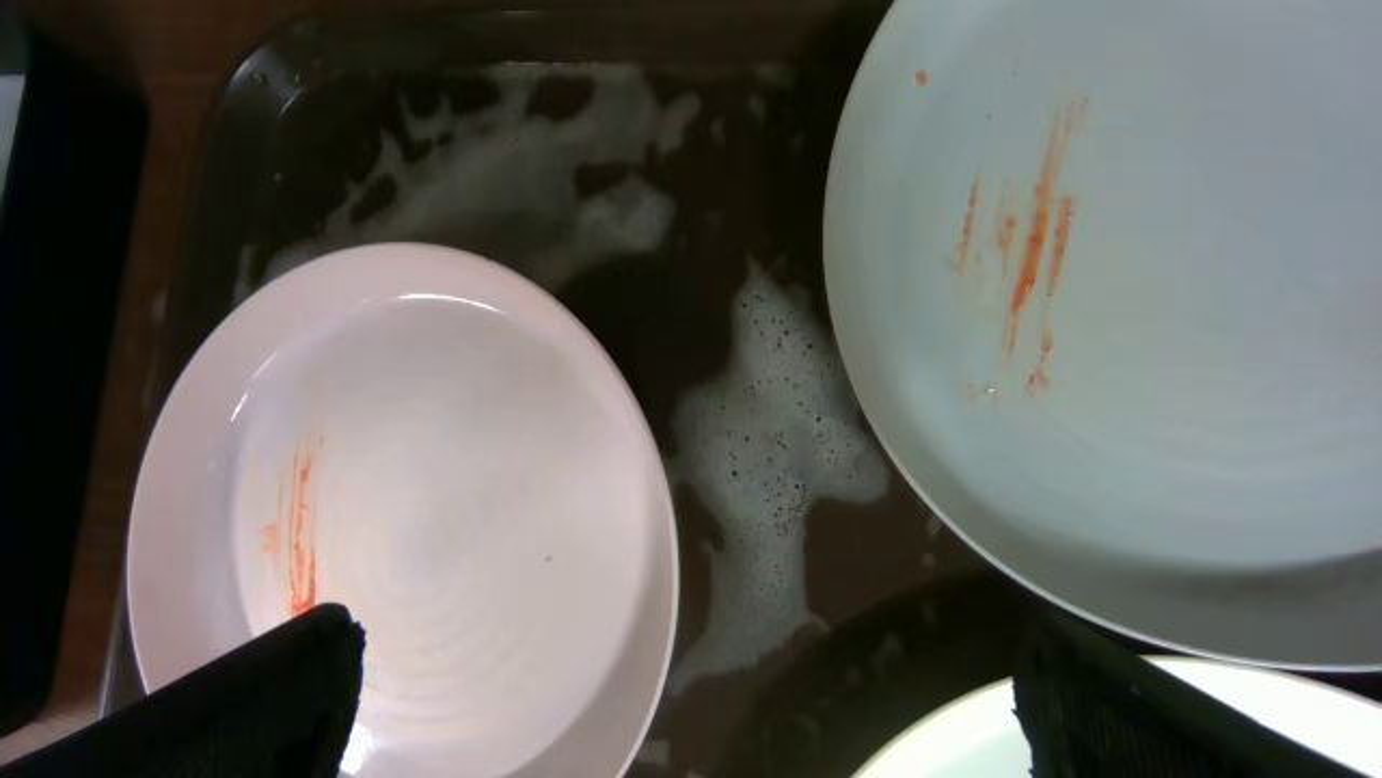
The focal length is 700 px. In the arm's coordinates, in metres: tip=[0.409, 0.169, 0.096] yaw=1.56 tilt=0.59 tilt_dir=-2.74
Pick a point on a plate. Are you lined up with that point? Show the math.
Plate: at (400, 472)
Going straight down, the gripper lands at: (780, 554)
Offset right in the image: about -0.121 m
Offset up in the image: about 0.021 m
Image right, in the arm's axes = (cos(yaw), sin(yaw)) = (cos(1.56), sin(1.56)) = (0.011, 1.000)
Image up, in the arm's axes = (-sin(yaw), cos(yaw)) = (-1.000, 0.011)
Move = offset right * image right + offset up * image up = -0.121 * (0.011, 1.000) + 0.021 * (-1.000, 0.011) = (-0.022, -0.121) m
New position = tip + move = (0.409, 0.169) + (-0.022, -0.121) = (0.387, 0.048) m
Distance to move = sqrt((-0.022)^2 + (-0.121)^2) = 0.123 m
Lined up (within 0.02 m)? 0.123 >= 0.02, so no
